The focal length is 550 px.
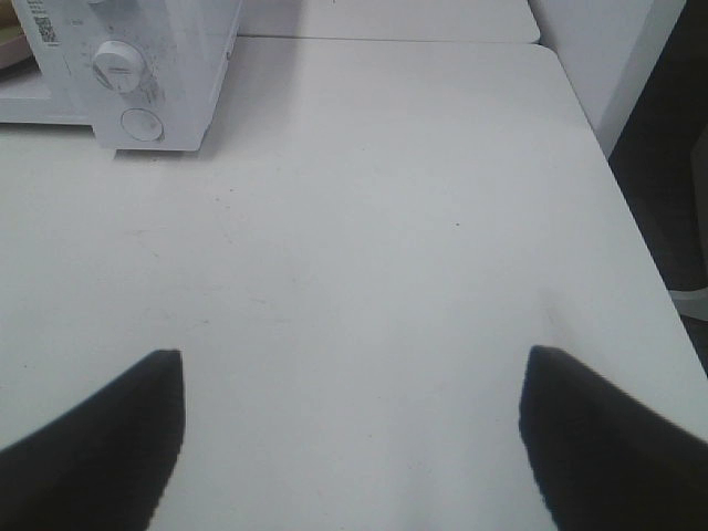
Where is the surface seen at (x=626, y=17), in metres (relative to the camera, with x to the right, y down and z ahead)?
(0.262, -0.219, 0.538)

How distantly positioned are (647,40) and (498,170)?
0.178 meters

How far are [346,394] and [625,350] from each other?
211mm

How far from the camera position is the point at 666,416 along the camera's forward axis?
1.252 feet

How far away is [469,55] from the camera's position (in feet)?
2.246

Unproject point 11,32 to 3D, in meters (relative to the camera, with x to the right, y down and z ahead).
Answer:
(-0.334, -0.206, 0.543)

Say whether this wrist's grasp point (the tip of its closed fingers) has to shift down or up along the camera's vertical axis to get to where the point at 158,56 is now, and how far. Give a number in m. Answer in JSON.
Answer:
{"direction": "up", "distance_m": 0.181}

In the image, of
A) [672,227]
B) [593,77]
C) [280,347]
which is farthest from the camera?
[672,227]

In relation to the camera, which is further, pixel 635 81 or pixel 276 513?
pixel 635 81

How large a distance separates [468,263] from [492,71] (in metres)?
0.305

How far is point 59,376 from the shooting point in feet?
1.268

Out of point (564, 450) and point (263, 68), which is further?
point (263, 68)

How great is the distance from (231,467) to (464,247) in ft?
0.835

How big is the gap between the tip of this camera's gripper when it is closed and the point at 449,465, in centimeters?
26.5

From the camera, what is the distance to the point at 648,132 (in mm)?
1786

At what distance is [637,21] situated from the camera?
20.42 inches

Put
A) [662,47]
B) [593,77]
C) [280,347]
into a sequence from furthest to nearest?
1. [593,77]
2. [662,47]
3. [280,347]

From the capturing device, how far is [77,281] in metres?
0.440

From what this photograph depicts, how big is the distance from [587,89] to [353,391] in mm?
438

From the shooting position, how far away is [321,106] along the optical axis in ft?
1.975

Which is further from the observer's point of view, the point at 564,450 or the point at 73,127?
the point at 73,127

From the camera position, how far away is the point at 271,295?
0.436 metres

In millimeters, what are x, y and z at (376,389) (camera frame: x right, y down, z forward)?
(16, 102, 387)

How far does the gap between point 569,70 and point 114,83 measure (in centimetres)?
50.1

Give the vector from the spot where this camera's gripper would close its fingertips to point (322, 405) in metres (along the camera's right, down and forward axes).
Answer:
(-0.022, 0.079, 0.257)

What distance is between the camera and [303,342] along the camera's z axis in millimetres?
410

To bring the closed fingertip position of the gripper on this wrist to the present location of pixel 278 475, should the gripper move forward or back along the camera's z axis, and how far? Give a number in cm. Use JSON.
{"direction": "forward", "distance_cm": 22.7}
